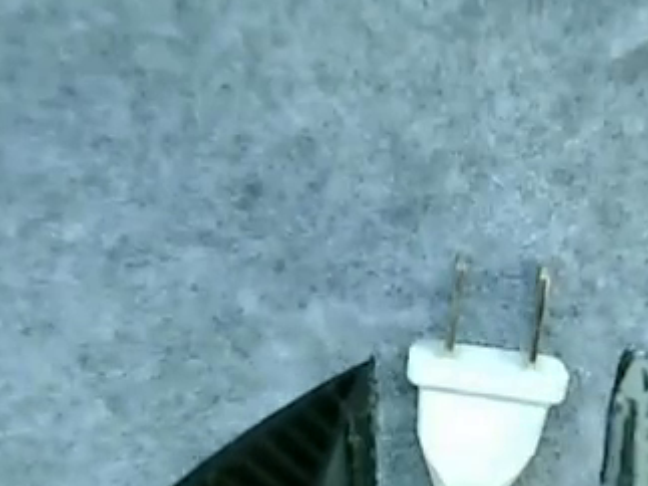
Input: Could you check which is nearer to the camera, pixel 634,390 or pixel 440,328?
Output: Pretty sure it's pixel 634,390.
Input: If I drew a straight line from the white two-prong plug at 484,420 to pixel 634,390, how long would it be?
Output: About 1.0 inches.
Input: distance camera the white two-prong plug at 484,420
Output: Maybe 5.2 inches.
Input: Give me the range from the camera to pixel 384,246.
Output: Pixel 384,246 sits about 5.4 inches away.
